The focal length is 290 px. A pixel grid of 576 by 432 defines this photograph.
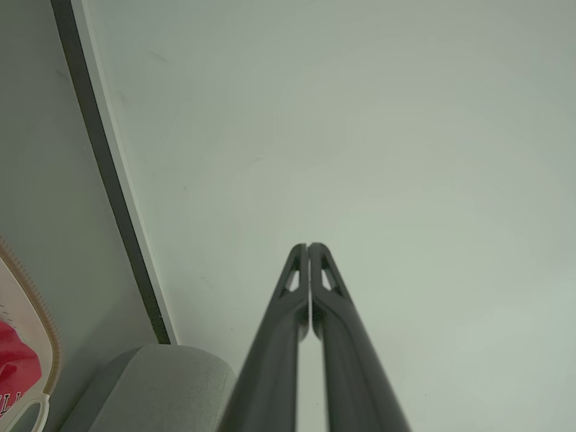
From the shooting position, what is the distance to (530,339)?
0.849 meters

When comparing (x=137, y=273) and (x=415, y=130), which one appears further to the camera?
(x=137, y=273)

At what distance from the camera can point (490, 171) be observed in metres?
0.636

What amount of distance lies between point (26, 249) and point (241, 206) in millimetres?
418

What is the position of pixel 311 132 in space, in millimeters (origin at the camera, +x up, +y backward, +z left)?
(180, -639, -51)

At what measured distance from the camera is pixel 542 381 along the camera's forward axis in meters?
0.932

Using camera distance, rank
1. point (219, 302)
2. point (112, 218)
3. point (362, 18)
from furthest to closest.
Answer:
point (219, 302) > point (112, 218) > point (362, 18)

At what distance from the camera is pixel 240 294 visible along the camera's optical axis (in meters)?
0.854

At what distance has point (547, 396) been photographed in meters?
0.964

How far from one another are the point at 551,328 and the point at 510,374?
0.234 metres

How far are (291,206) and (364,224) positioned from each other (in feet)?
0.616

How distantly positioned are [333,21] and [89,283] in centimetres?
76.1

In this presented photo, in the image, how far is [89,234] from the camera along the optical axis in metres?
0.684

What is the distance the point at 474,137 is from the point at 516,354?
76.8 cm

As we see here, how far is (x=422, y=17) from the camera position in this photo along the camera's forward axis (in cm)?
53.1

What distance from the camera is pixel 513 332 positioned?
84.0 cm

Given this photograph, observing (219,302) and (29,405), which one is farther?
(219,302)

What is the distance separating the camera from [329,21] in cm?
54.8

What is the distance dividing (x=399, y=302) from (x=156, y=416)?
2.152 feet

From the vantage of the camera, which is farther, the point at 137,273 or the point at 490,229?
the point at 137,273

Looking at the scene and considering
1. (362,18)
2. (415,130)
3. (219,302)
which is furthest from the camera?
(219,302)

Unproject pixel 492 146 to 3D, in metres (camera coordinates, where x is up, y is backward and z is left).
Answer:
(0.153, -0.613, -0.446)

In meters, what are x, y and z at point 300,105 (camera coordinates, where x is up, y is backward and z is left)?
(0.229, -0.616, -0.028)
